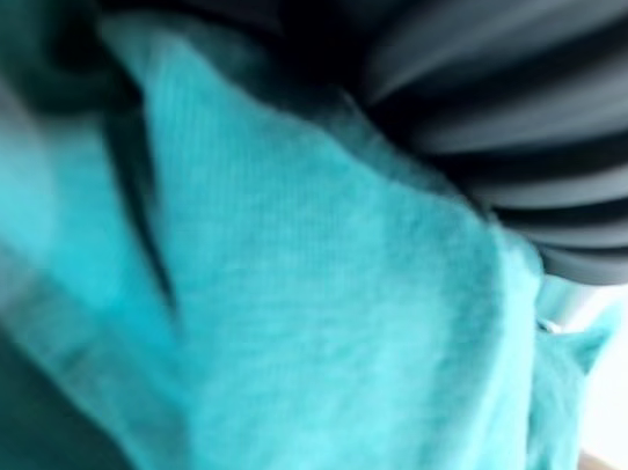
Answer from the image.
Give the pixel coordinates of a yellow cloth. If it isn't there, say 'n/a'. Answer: n/a
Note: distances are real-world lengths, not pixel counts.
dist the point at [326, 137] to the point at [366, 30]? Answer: 0.8 inches.
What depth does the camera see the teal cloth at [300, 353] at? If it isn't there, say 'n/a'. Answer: 2.4 inches.
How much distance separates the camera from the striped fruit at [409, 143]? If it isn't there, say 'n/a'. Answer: n/a
